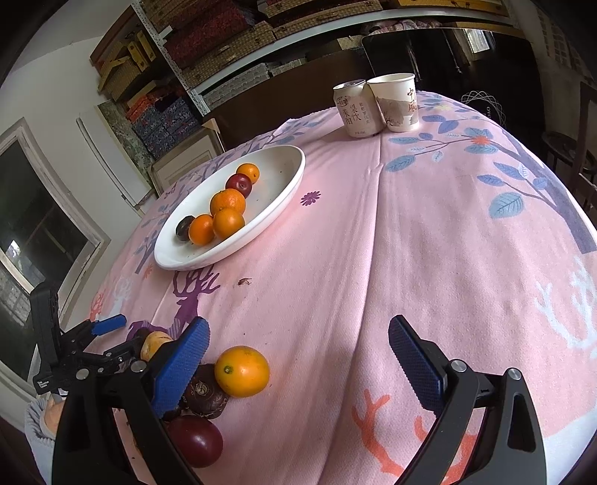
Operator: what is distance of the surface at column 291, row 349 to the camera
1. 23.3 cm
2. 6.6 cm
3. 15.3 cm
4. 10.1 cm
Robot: 3. 15.3 cm
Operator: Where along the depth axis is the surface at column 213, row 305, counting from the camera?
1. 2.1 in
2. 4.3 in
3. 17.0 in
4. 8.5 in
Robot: 4. 8.5 in
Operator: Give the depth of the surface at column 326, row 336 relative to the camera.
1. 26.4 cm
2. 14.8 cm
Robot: 2. 14.8 cm
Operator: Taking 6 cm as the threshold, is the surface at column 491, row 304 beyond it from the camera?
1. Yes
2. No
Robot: 1. Yes
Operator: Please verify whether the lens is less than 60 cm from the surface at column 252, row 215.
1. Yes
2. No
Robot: 1. Yes
